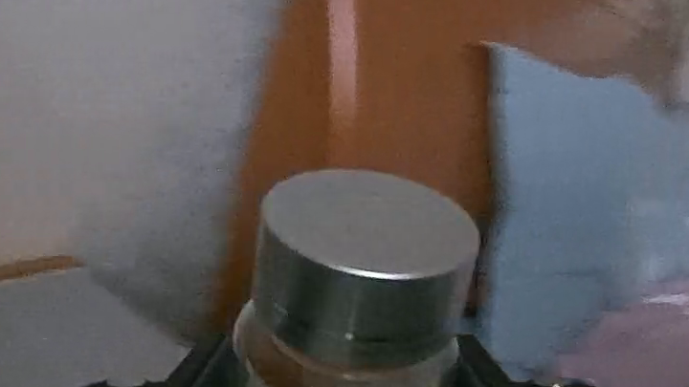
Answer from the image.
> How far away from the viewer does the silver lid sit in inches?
4.3 inches
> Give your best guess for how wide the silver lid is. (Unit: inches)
1.4 inches
